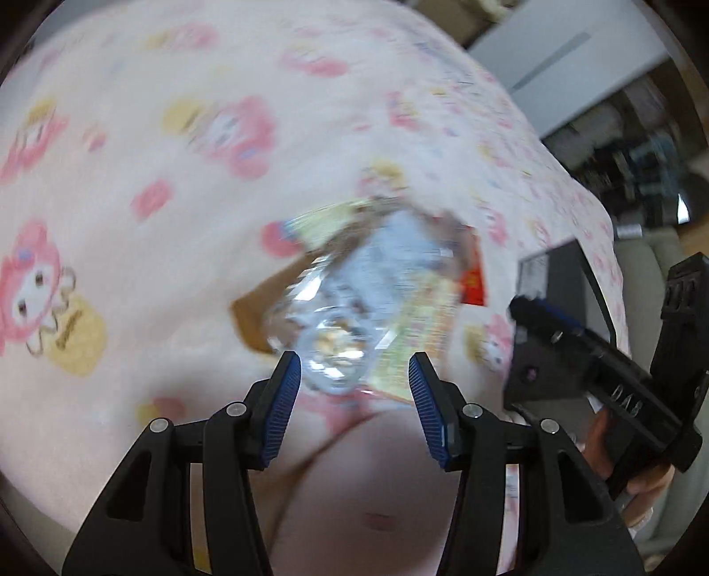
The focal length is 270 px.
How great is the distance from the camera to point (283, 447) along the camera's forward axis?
140 mm

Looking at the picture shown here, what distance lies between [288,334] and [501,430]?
0.436 ft

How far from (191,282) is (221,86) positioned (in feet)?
0.59

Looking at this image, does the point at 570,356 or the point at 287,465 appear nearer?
the point at 570,356

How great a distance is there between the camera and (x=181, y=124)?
151mm

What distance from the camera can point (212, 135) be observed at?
0.541 ft

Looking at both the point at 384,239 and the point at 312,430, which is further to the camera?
the point at 384,239

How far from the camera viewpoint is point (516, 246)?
0.36 m

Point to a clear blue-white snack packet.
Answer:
(355, 306)

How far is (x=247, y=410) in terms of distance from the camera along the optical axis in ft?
0.25

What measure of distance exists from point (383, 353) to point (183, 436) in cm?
14.4

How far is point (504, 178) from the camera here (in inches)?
16.40

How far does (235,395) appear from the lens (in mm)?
139

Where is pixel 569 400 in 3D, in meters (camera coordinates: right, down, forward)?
(0.215, 0.108, 0.189)

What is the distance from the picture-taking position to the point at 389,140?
0.895 ft

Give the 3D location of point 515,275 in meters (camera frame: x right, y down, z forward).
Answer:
(0.233, -0.022, 0.340)

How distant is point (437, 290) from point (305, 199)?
12.2 centimetres

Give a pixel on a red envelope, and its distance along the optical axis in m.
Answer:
(472, 284), 0.271 m

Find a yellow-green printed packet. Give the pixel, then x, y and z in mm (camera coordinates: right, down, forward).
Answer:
[421, 315], at (52, 18, 198)

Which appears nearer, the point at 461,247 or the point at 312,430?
the point at 312,430

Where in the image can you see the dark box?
(559, 266)
